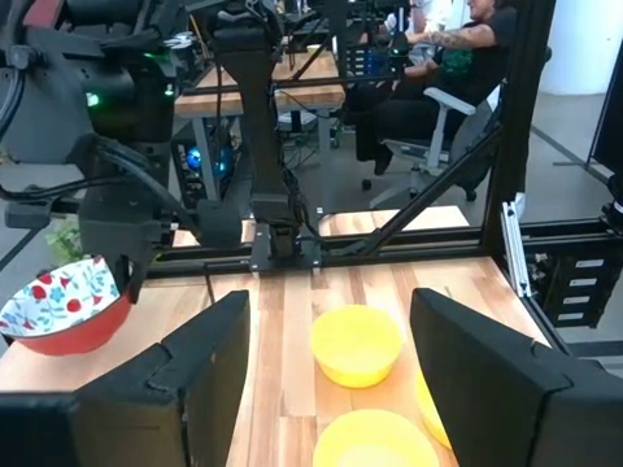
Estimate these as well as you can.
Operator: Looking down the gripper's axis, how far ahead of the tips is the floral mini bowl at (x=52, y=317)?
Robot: 267 mm
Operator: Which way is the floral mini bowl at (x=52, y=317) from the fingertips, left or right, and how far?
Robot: left 255 mm
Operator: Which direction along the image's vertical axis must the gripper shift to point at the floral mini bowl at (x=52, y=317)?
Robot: down
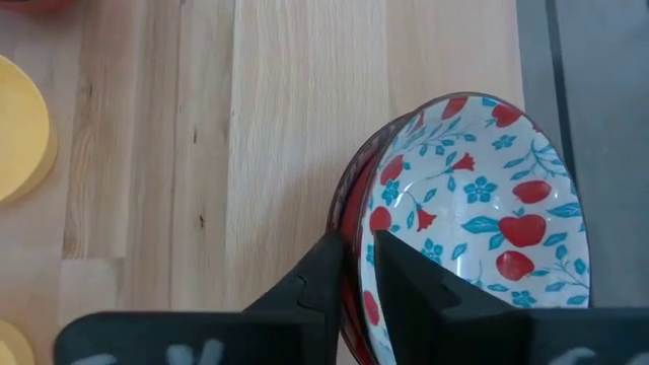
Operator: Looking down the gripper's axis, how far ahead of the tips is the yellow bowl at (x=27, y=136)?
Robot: 158 mm
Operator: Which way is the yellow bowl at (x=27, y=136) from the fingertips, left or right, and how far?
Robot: left 245 mm
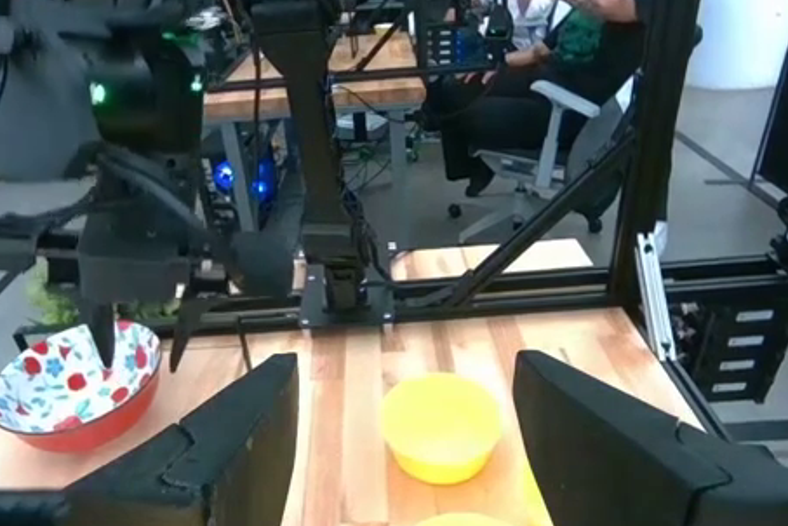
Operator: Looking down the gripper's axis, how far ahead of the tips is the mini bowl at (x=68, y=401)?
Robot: 270 mm
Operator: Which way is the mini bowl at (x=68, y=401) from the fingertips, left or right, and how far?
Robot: left 232 mm
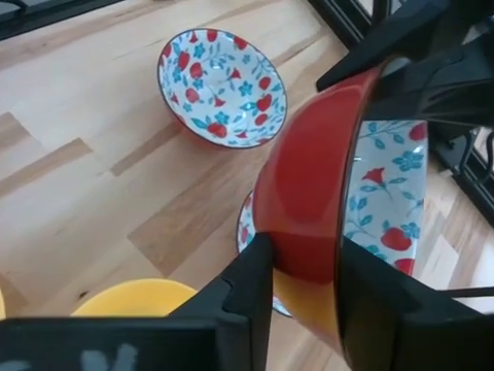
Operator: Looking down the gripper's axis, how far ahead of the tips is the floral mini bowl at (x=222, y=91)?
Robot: 257 mm
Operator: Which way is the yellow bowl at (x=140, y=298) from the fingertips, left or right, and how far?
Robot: left 98 mm
